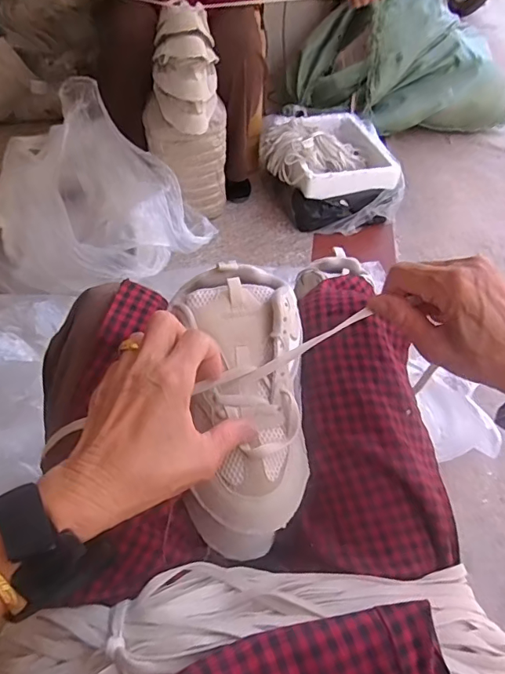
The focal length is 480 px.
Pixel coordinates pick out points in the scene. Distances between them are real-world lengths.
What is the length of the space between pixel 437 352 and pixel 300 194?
949mm

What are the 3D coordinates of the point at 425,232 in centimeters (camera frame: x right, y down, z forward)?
(48.7, -29.5, 136.9)

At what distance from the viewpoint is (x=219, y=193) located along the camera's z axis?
48.70 inches

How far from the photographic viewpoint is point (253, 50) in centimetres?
104.2

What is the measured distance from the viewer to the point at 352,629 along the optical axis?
0.28 metres

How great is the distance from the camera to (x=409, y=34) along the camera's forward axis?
4.748 ft

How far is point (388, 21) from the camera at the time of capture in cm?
141.3

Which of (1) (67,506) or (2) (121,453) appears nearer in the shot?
(1) (67,506)

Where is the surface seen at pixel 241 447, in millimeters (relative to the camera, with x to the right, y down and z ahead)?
(-9, 82, 355)

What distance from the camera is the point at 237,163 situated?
1.25 m

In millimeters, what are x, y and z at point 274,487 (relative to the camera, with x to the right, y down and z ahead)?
(16, 111, 352)

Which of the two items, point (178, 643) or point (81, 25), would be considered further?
point (81, 25)

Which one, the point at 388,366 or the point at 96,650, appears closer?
the point at 96,650

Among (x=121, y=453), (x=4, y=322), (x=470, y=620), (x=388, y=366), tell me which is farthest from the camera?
(x=4, y=322)

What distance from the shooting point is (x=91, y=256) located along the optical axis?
877mm

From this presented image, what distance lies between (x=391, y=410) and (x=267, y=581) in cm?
16.1

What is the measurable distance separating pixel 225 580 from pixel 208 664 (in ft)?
0.24

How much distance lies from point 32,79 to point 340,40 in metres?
0.99

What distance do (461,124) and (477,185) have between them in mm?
302

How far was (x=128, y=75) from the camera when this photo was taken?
109.9 cm

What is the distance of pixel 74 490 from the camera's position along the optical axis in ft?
0.86

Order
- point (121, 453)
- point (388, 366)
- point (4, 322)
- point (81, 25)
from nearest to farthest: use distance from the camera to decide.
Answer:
point (121, 453), point (388, 366), point (4, 322), point (81, 25)

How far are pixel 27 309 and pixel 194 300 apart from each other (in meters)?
0.55
